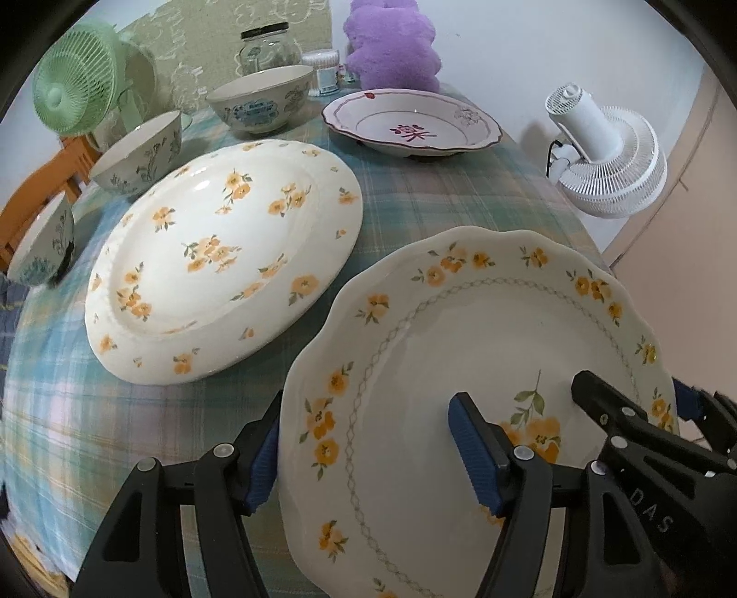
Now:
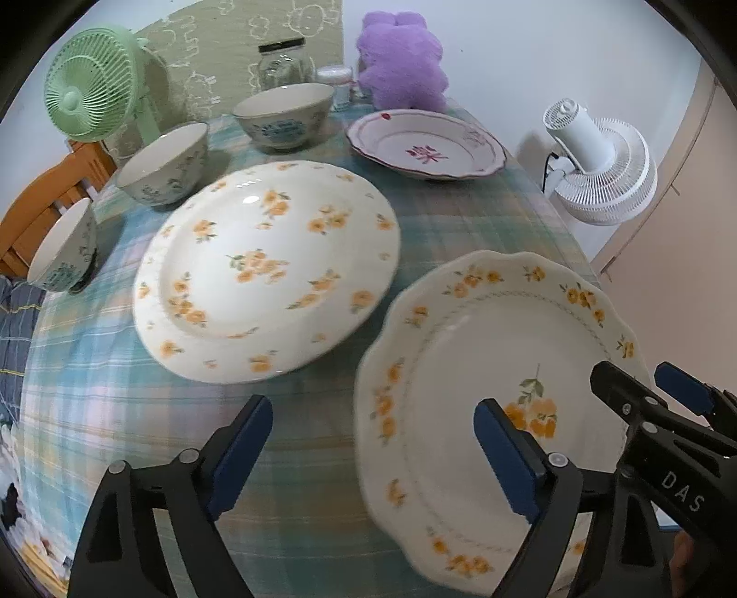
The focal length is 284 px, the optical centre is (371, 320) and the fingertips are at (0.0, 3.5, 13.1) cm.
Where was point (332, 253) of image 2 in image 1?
[287, 236]
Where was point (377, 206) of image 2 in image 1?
[341, 179]
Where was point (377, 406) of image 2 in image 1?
[311, 424]
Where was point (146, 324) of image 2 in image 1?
[92, 317]
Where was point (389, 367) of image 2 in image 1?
[331, 374]
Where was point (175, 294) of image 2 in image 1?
[125, 286]
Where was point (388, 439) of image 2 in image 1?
[327, 468]
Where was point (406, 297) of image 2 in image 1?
[358, 283]
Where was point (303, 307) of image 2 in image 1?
[244, 298]
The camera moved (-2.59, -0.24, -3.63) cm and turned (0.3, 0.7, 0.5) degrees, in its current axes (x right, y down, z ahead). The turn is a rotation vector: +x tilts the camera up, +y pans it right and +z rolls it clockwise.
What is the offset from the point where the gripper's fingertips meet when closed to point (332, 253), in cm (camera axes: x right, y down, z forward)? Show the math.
Same point in image 1: (287, 236)
Lens distortion: too large to triangulate
Depth ≈ 20.2 cm
Right of the camera ≈ -2.9 cm
Down from the camera ≈ -4.9 cm
From the fingertips = (right, down, depth) - fingertips = (-2.9, -4.9, 20.2) - (0.0, 3.5, 13.1) = (-2.9, -8.4, 7.1) cm
Is that point where the fingertips would close? no
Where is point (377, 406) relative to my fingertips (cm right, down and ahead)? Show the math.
Same point in image 1: (311, 424)
Lens distortion: small
Corrected for the turn = (311, 424) rotated by (-0.3, -0.7, -0.5) degrees = (308, 427)
Disparity in x = 308 - 377 = -69 px
Pixels from centre = 308 - 371 = -63 px
Depth = (focal length × move right - pixels from centre × move ahead) / disparity = (284 × (-2.59) - (-63) × (-3.63)) / (-69) = (-735.56 - 228.69) / (-69) = -964.25 / (-69) = 14.0 cm
Right of the camera ≈ 0.3 cm
Down from the camera ≈ 4.4 cm
From the fingertips = (right, down, depth) - fingertips = (0.3, 4.4, 14.0) - (0.0, 3.5, 13.1) = (0.3, 0.9, 0.9) cm
Is that point where the fingertips would close? maybe
